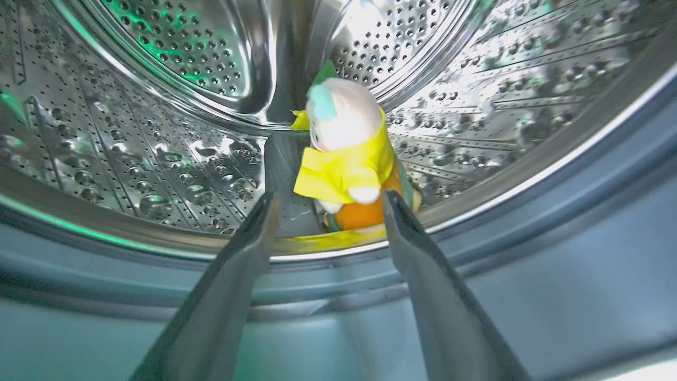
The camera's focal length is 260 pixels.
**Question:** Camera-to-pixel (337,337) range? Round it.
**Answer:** About 12 cm from the camera.

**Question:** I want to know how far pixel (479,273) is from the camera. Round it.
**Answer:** Around 13 cm.

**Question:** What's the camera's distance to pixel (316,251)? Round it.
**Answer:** It's about 15 cm away.

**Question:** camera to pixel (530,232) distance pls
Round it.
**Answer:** Close to 13 cm.

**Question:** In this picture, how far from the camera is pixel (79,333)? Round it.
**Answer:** The depth is 8 cm.

